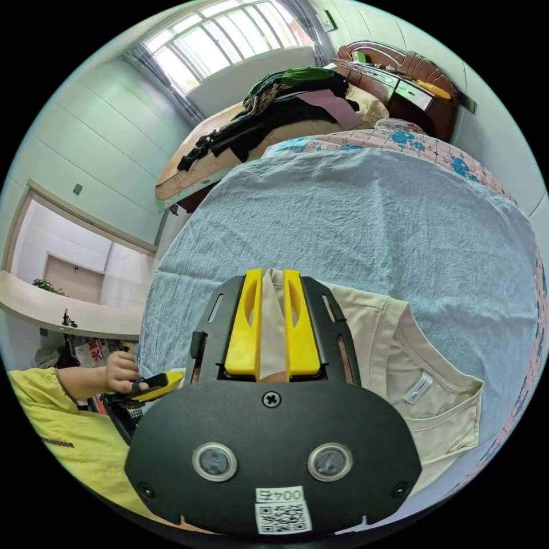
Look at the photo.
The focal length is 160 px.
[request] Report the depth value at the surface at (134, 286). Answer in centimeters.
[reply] 236.5
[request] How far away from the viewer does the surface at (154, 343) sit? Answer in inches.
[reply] 16.5
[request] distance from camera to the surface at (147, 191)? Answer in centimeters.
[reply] 202.2
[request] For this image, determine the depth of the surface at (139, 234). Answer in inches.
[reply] 82.9
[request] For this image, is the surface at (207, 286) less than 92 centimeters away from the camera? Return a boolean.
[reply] True
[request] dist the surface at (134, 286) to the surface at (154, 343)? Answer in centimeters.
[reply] 301.2
